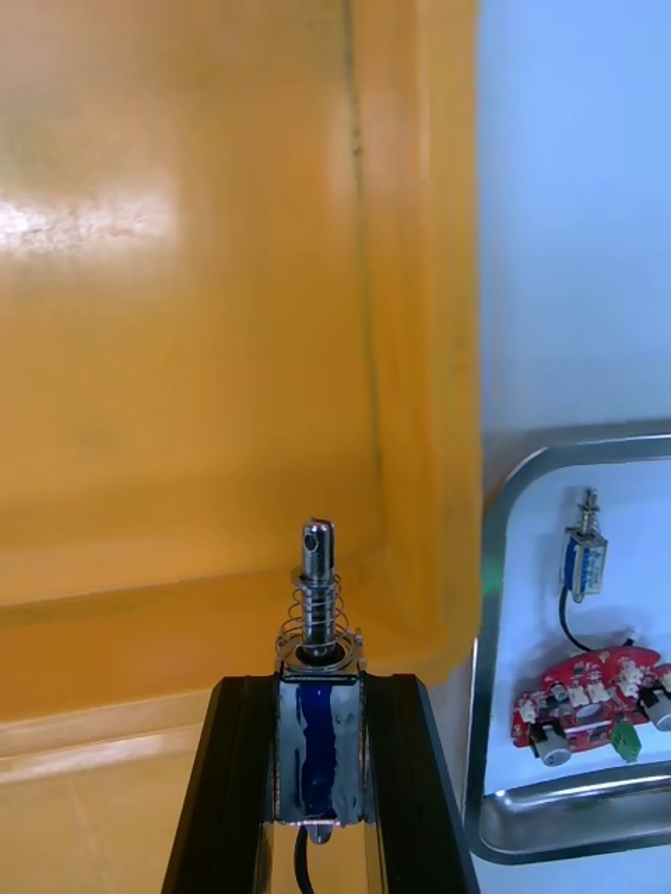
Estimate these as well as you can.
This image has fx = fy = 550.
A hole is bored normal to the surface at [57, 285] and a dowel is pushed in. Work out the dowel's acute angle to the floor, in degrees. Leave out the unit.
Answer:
89
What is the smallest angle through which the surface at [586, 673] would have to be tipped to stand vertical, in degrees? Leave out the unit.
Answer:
81
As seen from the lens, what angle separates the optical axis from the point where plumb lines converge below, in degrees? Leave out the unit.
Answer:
21
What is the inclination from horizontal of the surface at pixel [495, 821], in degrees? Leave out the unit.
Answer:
60
